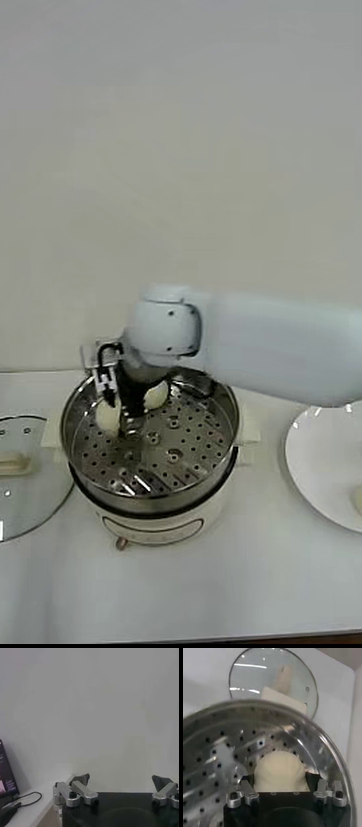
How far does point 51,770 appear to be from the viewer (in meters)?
0.78

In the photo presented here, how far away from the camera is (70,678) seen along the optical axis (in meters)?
0.70

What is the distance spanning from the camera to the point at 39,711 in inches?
29.85

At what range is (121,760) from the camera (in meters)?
0.68

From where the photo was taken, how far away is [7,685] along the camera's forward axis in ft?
2.58

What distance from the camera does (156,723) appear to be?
0.62 m

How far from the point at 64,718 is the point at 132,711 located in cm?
29.4

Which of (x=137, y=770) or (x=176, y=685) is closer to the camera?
(x=176, y=685)

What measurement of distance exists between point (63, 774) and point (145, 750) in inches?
15.14

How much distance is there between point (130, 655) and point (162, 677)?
0.499 feet

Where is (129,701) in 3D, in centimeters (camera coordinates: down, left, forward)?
(-14.7, -16.2, 63.8)

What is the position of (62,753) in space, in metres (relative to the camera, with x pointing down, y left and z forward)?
(0.074, 0.118, 0.751)

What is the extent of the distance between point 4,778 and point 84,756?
1.290 ft

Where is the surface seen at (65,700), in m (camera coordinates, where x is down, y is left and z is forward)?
(-0.157, 0.098, 0.716)

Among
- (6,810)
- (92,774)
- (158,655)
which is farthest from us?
(92,774)

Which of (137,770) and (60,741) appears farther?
(60,741)

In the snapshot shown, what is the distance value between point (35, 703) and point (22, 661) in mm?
189

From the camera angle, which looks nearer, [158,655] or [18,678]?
[158,655]

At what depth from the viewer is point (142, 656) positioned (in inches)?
23.81

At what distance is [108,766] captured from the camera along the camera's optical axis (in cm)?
69.4

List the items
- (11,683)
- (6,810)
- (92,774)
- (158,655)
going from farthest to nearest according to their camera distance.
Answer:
(11,683) > (92,774) > (158,655) > (6,810)

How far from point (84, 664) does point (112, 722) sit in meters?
0.26

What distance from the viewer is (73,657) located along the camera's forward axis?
0.69 meters
